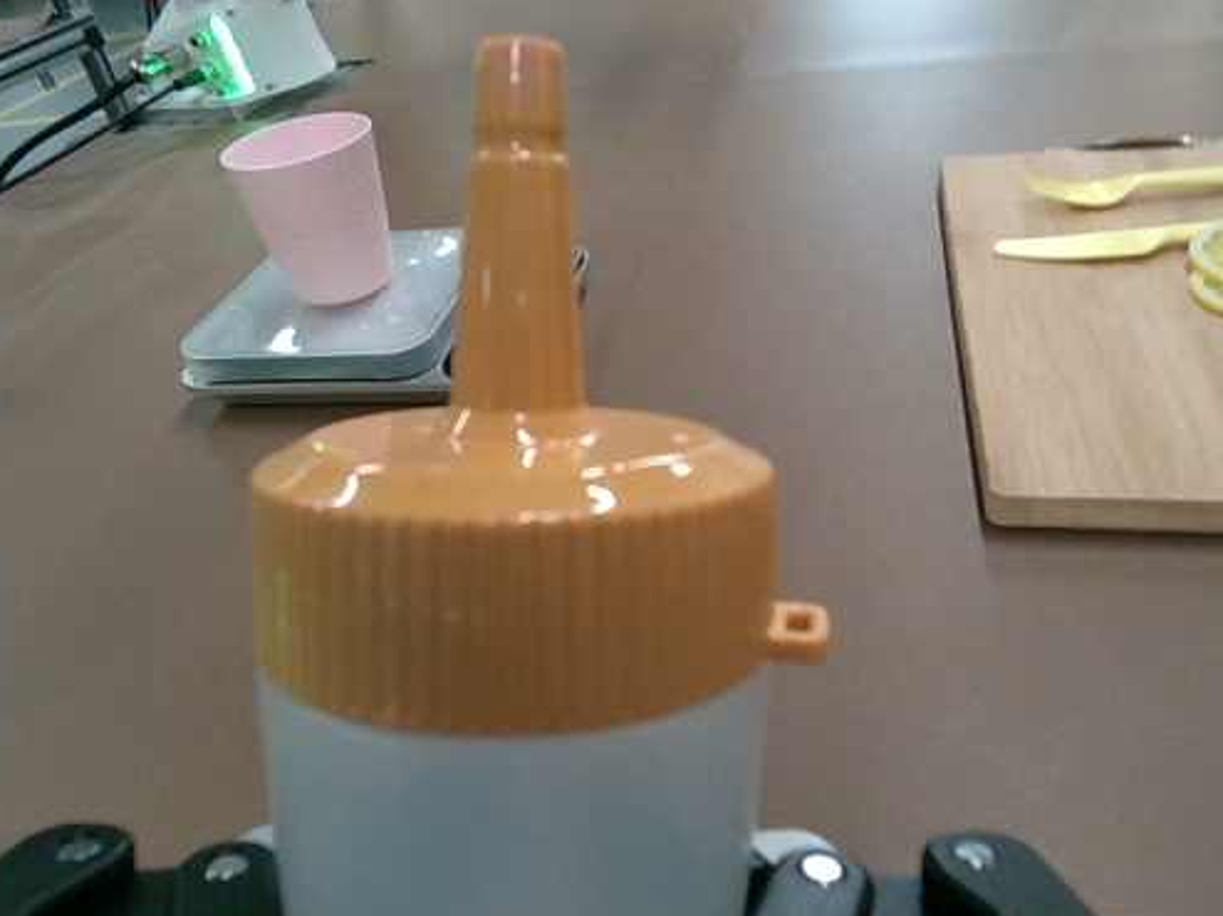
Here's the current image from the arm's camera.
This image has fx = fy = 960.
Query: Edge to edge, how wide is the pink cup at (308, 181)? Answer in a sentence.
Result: A gripper closing on the pink cup at (308, 181) needs an opening of about 2.5 inches.
